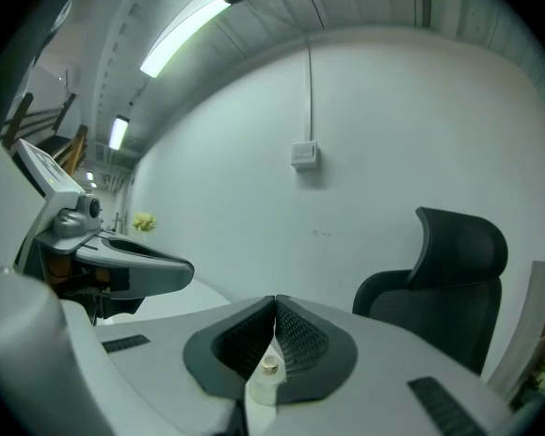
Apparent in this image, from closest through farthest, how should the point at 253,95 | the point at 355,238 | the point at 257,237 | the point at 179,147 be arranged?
the point at 355,238 < the point at 257,237 < the point at 253,95 < the point at 179,147

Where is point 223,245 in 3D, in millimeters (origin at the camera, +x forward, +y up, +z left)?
(602, -120, 216)

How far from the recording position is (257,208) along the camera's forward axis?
1.757ft

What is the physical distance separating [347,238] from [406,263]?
0.176 meters

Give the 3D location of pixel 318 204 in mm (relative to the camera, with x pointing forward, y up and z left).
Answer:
(424, 41, -142)

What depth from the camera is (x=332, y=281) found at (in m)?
0.365

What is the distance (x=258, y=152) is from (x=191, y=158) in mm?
613

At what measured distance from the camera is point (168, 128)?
57.40 inches

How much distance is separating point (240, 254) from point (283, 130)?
54.0 centimetres

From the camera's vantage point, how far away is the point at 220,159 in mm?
711

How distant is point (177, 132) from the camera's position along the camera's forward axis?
1196 mm

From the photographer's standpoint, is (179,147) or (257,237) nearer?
(257,237)

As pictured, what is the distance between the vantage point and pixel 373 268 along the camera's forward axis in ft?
1.044

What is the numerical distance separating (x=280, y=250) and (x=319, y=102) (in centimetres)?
61.8

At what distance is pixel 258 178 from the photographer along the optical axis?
1.831ft

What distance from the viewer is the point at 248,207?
0.560 meters

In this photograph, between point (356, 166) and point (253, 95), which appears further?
point (253, 95)
